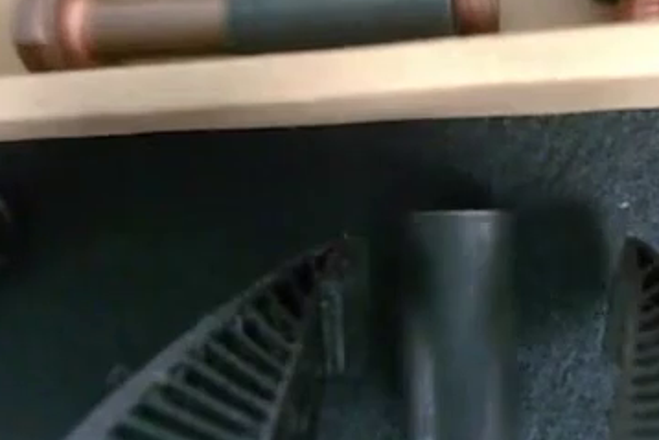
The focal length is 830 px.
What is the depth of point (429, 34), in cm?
13.2
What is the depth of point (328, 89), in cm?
10.3
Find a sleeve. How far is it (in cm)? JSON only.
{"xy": [459, 330], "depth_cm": 12.9}
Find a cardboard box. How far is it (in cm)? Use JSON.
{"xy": [365, 87], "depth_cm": 10.1}
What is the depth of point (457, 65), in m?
0.098
